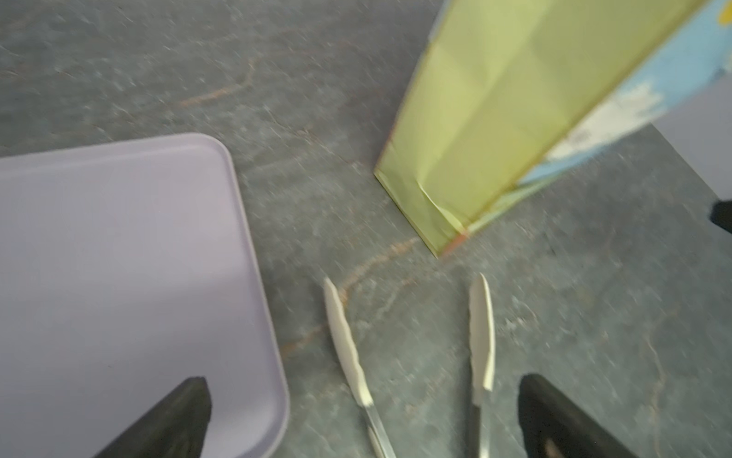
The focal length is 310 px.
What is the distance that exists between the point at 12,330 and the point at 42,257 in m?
0.050

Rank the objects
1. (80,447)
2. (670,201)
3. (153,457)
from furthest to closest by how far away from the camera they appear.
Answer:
(670,201)
(80,447)
(153,457)

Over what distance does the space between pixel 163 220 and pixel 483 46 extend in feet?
0.902

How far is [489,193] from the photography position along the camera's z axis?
0.232 m

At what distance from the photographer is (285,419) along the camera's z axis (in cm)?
22.5

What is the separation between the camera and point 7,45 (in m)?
0.305

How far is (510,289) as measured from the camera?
323 millimetres

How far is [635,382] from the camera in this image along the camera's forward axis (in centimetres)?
31.1

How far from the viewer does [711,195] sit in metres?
0.480

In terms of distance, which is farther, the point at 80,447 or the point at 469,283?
the point at 469,283

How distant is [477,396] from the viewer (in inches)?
10.54

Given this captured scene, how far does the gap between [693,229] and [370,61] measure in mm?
487

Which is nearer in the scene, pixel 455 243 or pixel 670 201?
pixel 455 243

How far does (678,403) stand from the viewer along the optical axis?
1.023ft

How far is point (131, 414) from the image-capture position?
0.201 meters

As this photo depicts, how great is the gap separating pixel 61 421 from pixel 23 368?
1.68 inches

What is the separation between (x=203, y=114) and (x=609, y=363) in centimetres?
47.5

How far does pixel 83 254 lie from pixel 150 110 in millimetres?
155

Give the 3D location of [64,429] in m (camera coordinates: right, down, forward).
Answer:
(-0.187, 0.115, 0.189)

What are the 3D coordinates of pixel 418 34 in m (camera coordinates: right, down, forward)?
(0.083, -0.289, 0.488)

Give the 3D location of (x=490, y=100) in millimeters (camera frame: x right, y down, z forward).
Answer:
(81, -79, 204)

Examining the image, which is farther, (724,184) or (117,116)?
(724,184)

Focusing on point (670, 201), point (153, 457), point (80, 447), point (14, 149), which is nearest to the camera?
point (153, 457)
